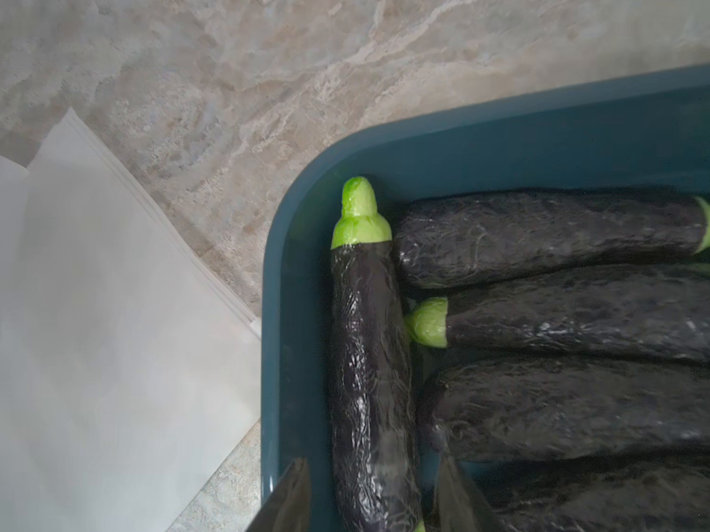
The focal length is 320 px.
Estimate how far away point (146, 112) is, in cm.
23.5
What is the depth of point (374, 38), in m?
0.211
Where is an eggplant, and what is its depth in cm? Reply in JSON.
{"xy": [697, 312], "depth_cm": 12.8}
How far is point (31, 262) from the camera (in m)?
0.234
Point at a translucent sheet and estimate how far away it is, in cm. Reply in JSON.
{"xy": [122, 392], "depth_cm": 20.7}
